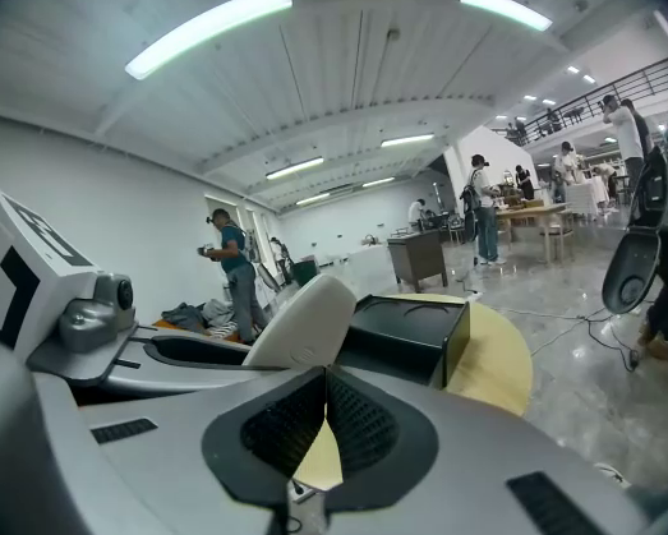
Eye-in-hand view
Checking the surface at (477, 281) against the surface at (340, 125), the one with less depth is the surface at (477, 281).
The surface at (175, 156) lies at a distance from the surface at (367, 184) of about 4.6 meters.
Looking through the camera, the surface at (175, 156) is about 2.3 meters away.
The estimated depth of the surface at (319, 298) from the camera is 0.1 meters.
